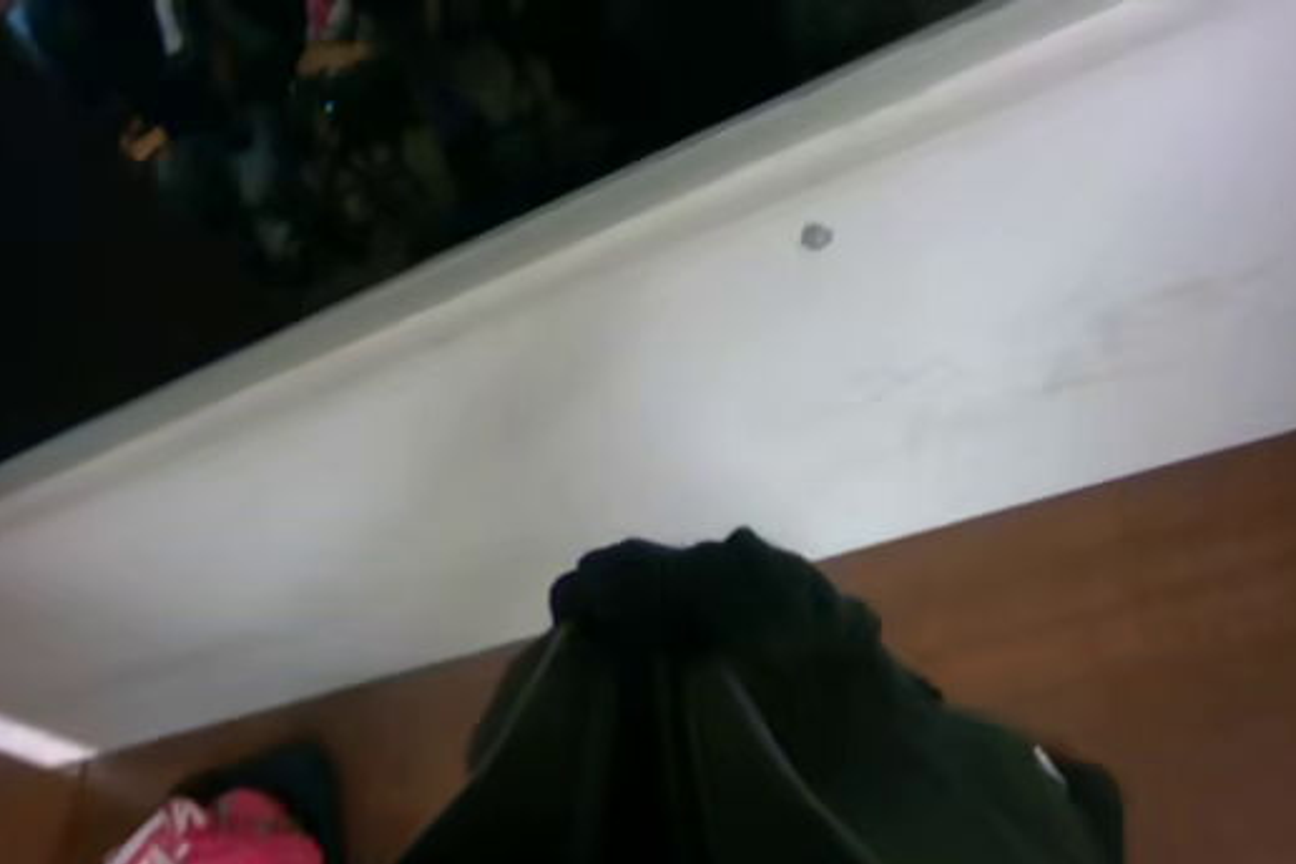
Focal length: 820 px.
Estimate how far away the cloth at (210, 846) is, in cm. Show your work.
Physical size ≈ 17.2 cm
Edges: (124, 846), (317, 846)
Apparent size = 317 - 124 = 193 px
Distance from the camera = focal length · physical size / apparent size = 820 · 17.2 / 193 = 73.1 cm
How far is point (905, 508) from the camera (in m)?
0.676
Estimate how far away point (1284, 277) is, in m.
0.504
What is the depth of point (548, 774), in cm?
6.1
